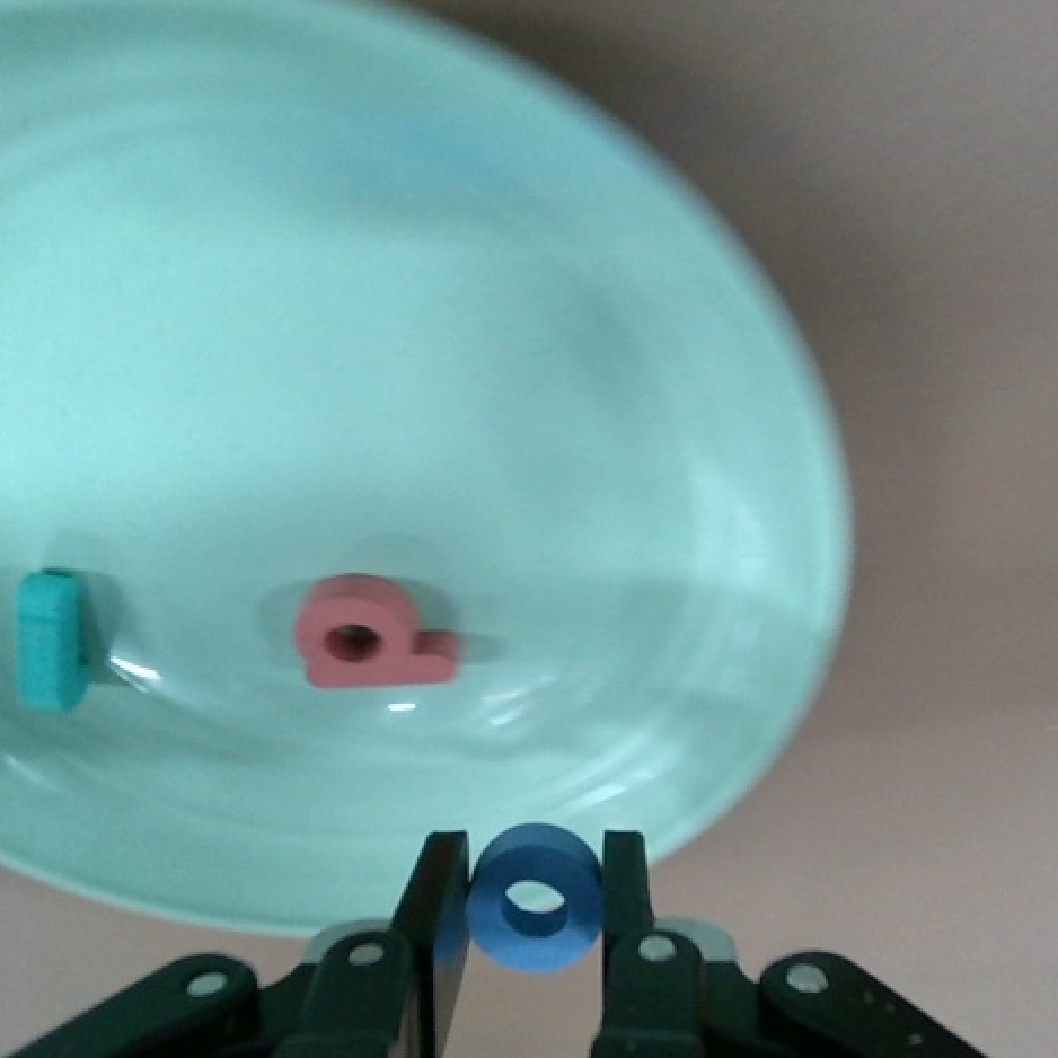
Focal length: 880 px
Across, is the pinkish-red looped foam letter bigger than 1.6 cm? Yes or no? yes
